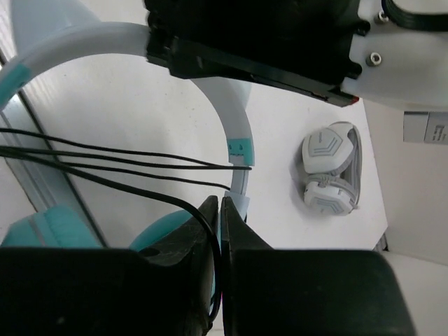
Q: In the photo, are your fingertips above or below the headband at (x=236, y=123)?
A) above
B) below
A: B
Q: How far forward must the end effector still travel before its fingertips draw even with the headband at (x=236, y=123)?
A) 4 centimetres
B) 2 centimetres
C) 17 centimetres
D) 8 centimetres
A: D
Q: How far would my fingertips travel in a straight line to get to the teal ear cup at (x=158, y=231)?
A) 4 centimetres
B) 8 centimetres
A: B
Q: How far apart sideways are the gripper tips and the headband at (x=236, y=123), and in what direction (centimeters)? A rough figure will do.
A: right: 1 centimetre
